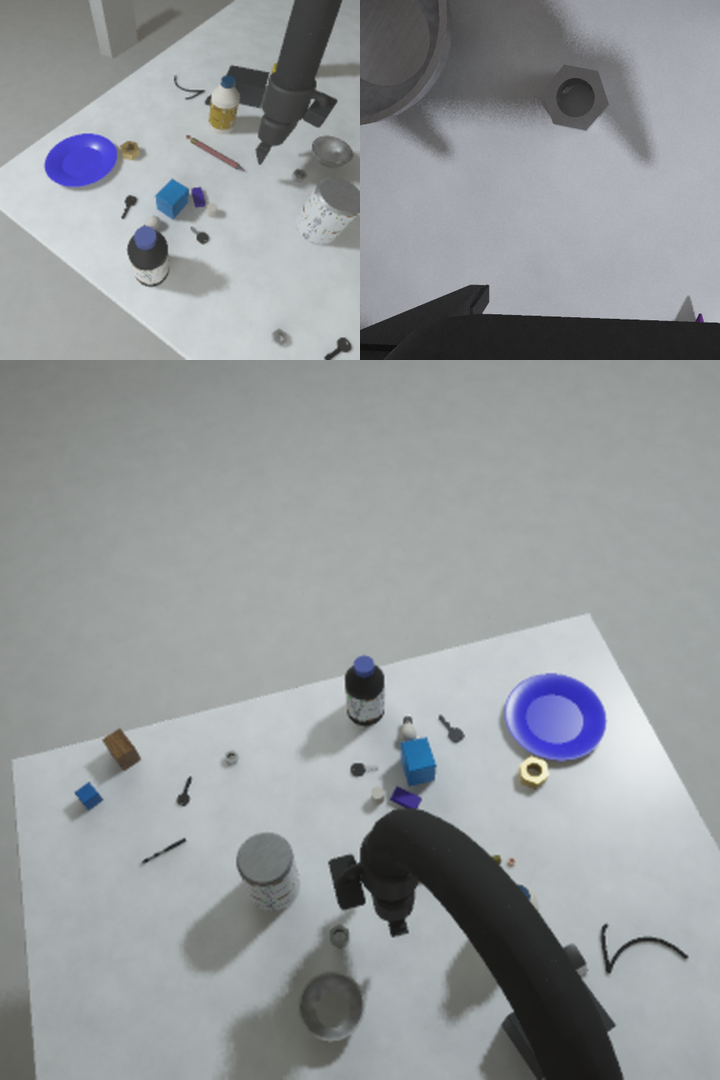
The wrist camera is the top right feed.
Q1. I need to center on the nut. Shift left or right?
A1. Left

Q2. How long is a straight line from the fingertips to the bowl?
A2. About 149 millimetres

Q3. Still short of the nut after the jaws advance 34 millimetres straight ahead? (yes/no)
A3. Yes

